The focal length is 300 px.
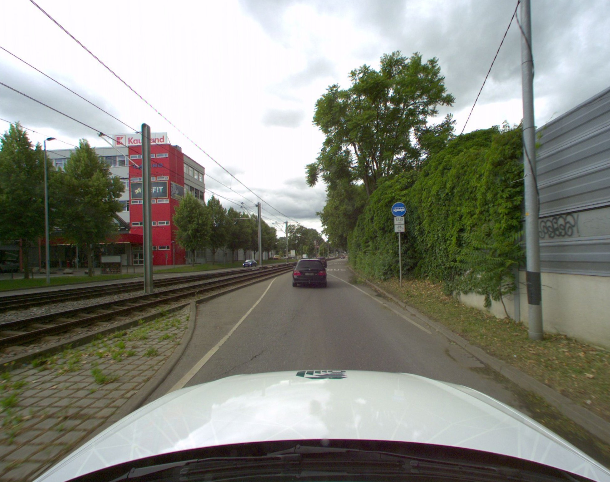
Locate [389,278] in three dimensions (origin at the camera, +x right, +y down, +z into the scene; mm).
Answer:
(4351, 1917, 15348)

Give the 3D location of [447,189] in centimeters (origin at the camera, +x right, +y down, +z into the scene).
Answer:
(379, -134, 795)

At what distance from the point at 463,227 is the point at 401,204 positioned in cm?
528

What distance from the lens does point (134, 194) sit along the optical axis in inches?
2289

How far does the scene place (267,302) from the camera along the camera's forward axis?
1017cm

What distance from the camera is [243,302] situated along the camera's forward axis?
10.4m

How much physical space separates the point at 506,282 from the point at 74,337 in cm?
830

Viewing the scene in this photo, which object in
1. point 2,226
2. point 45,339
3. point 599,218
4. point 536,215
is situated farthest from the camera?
point 2,226

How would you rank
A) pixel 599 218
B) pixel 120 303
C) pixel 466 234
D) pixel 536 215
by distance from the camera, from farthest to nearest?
pixel 120 303, pixel 466 234, pixel 536 215, pixel 599 218

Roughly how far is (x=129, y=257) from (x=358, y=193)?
45.5 m

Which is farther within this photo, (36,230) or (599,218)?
(36,230)

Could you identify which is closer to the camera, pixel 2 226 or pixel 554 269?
pixel 554 269

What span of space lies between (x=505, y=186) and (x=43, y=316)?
11.6m

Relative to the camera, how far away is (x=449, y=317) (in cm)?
660

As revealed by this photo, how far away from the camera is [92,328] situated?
20.8 feet

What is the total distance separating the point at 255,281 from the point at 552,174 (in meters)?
14.8

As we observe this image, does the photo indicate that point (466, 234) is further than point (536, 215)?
Yes

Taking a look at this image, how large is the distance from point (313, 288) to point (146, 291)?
765 cm

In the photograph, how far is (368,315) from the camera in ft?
25.2

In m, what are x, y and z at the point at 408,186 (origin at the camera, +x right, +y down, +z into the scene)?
(4.74, -2.43, 13.78)

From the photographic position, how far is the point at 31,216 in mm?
26222

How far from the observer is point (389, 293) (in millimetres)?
11285

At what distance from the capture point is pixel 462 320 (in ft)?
20.4
